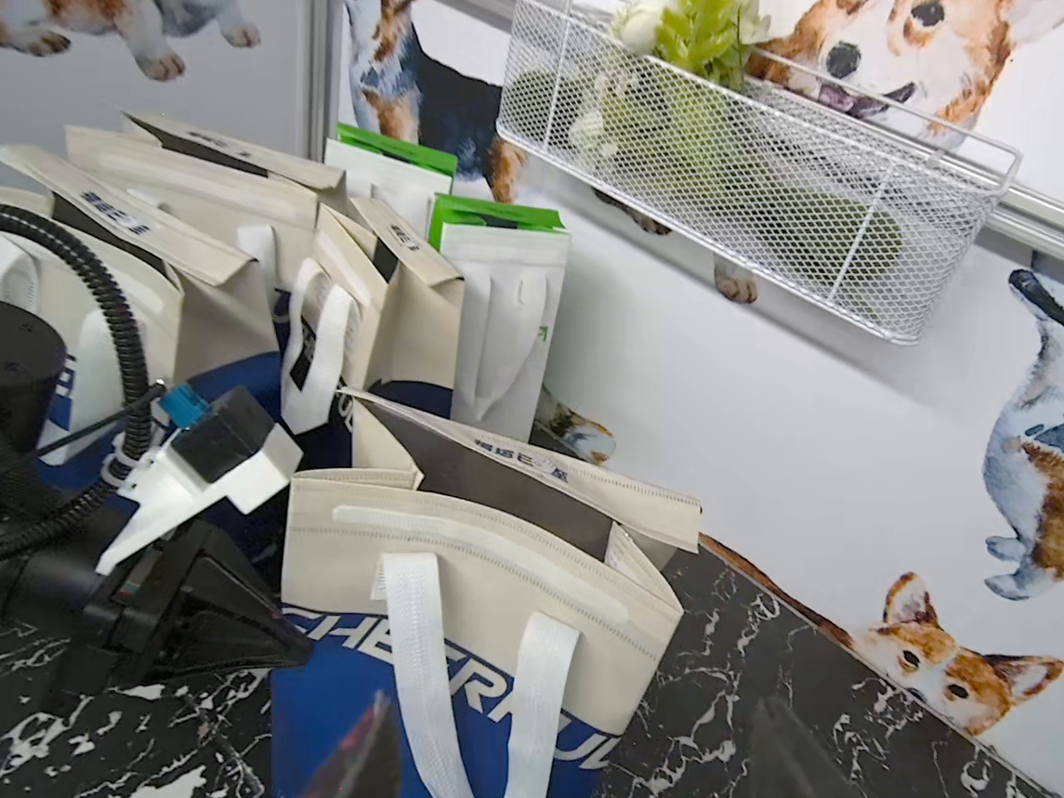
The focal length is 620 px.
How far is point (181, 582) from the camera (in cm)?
29.9
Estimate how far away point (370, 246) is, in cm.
46.6
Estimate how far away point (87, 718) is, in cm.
41.7
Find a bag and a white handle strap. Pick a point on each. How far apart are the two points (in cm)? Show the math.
Bag: pixel (479, 599), depth ≈ 28.5 cm
White handle strap: pixel (305, 399), depth ≈ 45.3 cm
Offset across the image ≈ 17.3 cm
Depth offset = 45.3 − 28.5 = 16.8 cm
Distance = √(offset across the image² + depth offset²) = √(17.3² + 16.8²) = 24.1 cm
